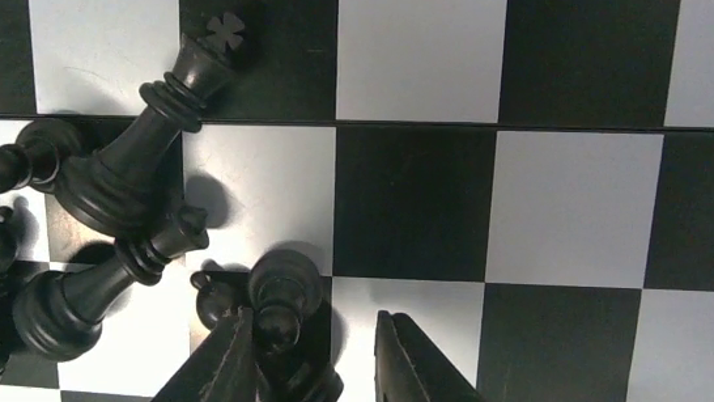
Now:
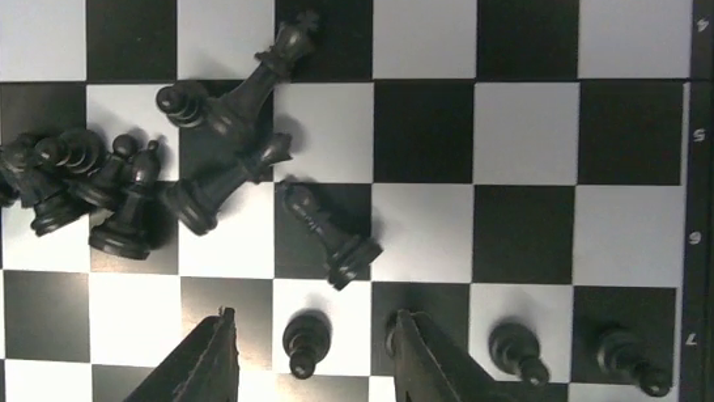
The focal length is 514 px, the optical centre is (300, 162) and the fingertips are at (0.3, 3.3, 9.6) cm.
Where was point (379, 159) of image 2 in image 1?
[343, 241]
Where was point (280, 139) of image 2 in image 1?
[185, 222]
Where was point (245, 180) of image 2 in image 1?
[133, 280]
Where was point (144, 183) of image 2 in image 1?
out of view
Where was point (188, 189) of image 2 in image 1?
[44, 293]
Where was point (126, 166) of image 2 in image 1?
out of view
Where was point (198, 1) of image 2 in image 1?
out of view
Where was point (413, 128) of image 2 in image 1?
[397, 198]
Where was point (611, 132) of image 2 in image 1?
[707, 213]
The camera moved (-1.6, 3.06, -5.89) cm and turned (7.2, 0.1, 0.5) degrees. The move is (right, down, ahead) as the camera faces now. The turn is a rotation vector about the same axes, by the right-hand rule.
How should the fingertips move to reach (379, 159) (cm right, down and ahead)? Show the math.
Same point in image 1: (343, 241)
Lens distortion: small
With the camera's turn undone = (343, 241) rotated by (-7.2, -0.1, -0.5) degrees = (344, 308)
Shift in y = 308 - 159 = 149 px
Pixels from centre = 308 - 162 = 146 px
Depth = (focal length * move down - pixels from centre * move ahead) / shift = (514 * 3.06 - 146 * (-5.89)) / 149 = (1572.84 - (-859.94)) / 149 = 2432.78 / 149 = 16.3 cm
Right of the camera = (x - centre x) * depth / focal length = (379 - 300) * 16.3 / 514 = 2.5 cm
Down from the camera = (y - centre y) * depth / focal length = (159 - 162) * 16.3 / 514 = -0.1 cm
Offset = (right, down, depth) - fingertips = (2.5, -0.1, 16.3) - (0.3, 3.3, 9.6) = (2.2, -3.4, 6.7) cm
If I closed now, would that point be between the fingertips? no
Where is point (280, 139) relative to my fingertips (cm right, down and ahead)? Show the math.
Same point in image 1: (185, 222)
Lens distortion: small
With the camera's turn undone = (185, 222) rotated by (-7.2, -0.1, -0.5) degrees = (182, 290)
Shift in y = 290 - 139 = 151 px
Pixels from centre = 290 - 162 = 128 px
Depth = (focal length * move down - pixels from centre * move ahead) / shift = (514 * 3.06 - 128 * (-5.89)) / 151 = (1572.84 - (-753.92)) / 151 = 2326.76 / 151 = 15.4 cm
Right of the camera = (x - centre x) * depth / focal length = (280 - 300) * 15.4 / 514 = -0.6 cm
Down from the camera = (y - centre y) * depth / focal length = (139 - 162) * 15.4 / 514 = -0.7 cm
Offset = (right, down, depth) - fingertips = (-0.6, -0.7, 15.4) - (0.3, 3.3, 9.6) = (-0.9, -4.0, 5.8) cm
If I closed now, would that point be between the fingertips? no
